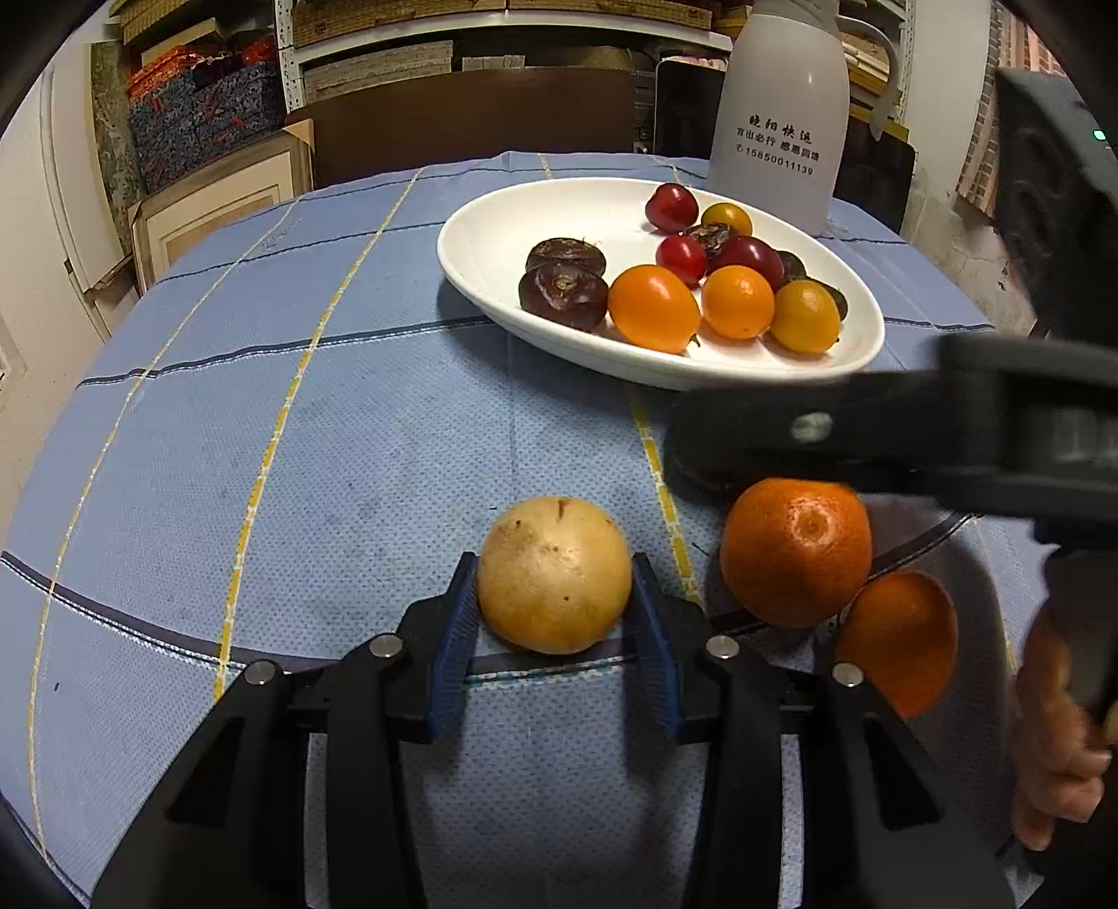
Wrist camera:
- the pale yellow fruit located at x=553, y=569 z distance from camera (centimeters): 9.9
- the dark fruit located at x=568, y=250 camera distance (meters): 0.203
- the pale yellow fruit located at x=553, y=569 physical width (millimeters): 39
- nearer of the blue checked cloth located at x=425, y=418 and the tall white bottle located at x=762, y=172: blue checked cloth
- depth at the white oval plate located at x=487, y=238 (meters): 0.235
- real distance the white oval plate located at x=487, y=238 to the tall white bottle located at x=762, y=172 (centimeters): 28.7
